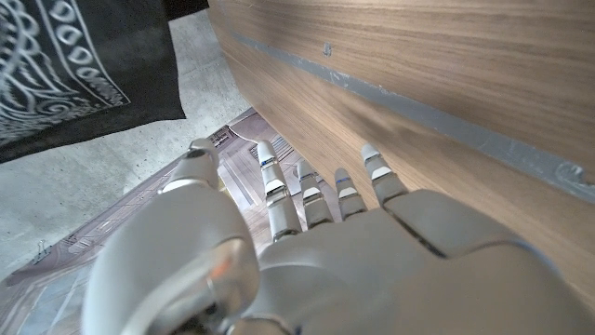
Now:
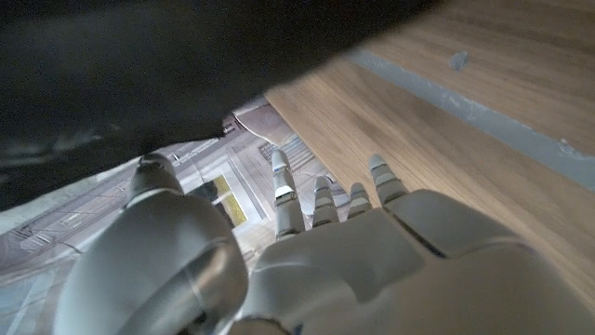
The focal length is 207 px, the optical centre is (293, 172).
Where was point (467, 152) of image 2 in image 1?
[353, 109]
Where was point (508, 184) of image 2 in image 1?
[376, 125]
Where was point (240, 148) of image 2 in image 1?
[233, 152]
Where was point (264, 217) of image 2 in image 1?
[252, 203]
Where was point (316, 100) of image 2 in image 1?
[279, 98]
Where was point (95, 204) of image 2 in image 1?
[121, 212]
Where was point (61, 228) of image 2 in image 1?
[97, 233]
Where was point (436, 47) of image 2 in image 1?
[317, 42]
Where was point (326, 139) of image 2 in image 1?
[293, 129]
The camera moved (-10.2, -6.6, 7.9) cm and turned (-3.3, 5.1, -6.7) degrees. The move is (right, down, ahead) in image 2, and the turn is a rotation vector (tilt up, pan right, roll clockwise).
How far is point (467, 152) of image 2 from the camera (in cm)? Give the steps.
Match in image 1: (353, 109)
Lens distortion: small
Without the rotation = (353, 109) rotated by (3.3, -5.1, 6.7) degrees = (342, 104)
Shift in x = 342 - 467 = -125 px
Pixels from centre = 342 - 293 = 49 px
Depth = (focal length × move right - pixels from centre × move ahead) / shift = (207 × (-10.2) - 49 × 7.9) / (-125) = (-2111.4 - 387.1) / (-125) = -2498.5 / (-125) = 20.0 cm
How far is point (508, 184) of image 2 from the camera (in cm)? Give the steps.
Match in image 1: (376, 125)
Lens distortion: small
Without the rotation = (376, 125) rotated by (3.3, -5.1, 6.7) degrees = (362, 123)
Shift in x = 362 - 508 = -146 px
Pixels from centre = 362 - 293 = 69 px
Depth = (focal length × move right - pixels from centre × move ahead) / shift = (207 × (-10.2) - 69 × 7.9) / (-146) = (-2111.4 - 545.1) / (-146) = -2656.5 / (-146) = 18.2 cm
